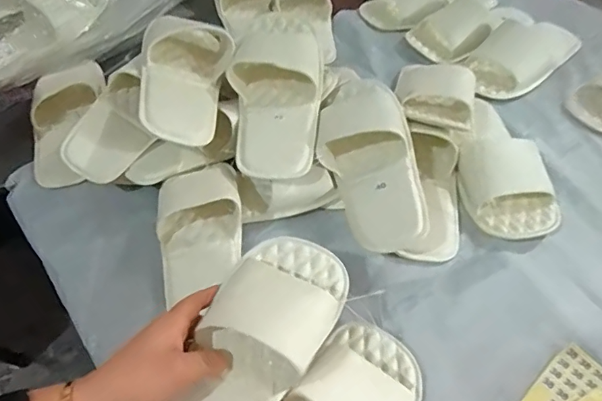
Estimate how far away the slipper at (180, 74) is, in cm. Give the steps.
Opposite edges: (194, 21), (166, 141)
Physical size parallel to the image plane ≈ 15.8 cm
Size in pixels = √((194 - 166)² + (141 - 21)²) = 123 px
Focal length ≈ 470 px
Distance from the camera = focal length × physical size / size in pixels = 470 × 15.8 / 123 = 60.4 cm
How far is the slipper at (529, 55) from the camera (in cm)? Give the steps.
Opposite edges: (477, 94), (556, 24)
Physical size parallel to the image plane ≈ 15.7 cm
Size in pixels = √((556 - 477)² + (94 - 24)²) = 106 px
Distance from the camera = focal length × physical size / size in pixels = 470 × 15.7 / 106 = 69.6 cm
